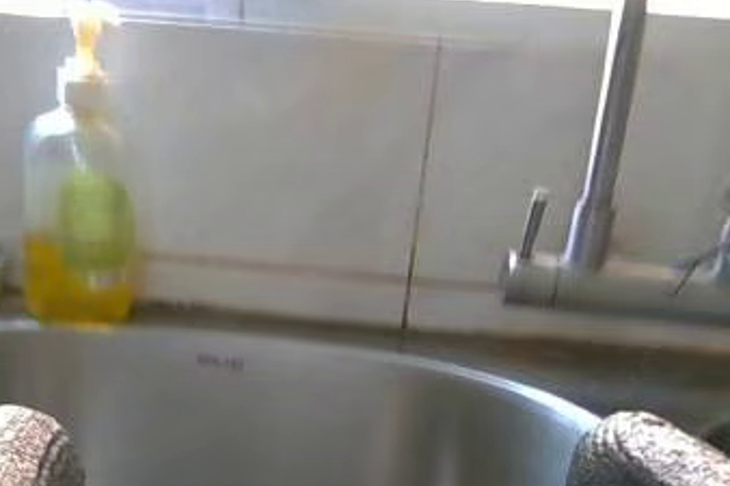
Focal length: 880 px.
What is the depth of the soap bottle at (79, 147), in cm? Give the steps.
Physical size ~ 19.0 cm
Edges: (79, 3), (79, 320)
Size in the image = 320 - 3 = 317 px
Distance from the camera = focal length * physical size / size in the image = 880 * 19.0 / 317 = 52.7 cm
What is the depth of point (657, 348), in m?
0.593
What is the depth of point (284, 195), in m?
0.587
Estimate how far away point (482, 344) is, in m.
0.577
